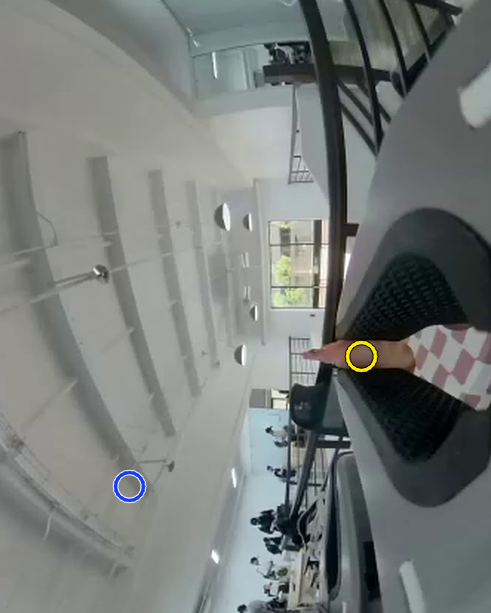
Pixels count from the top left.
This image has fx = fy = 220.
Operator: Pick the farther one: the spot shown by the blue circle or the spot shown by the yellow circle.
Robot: The spot shown by the blue circle
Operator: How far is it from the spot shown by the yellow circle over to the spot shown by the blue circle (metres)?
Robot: About 4.28 m
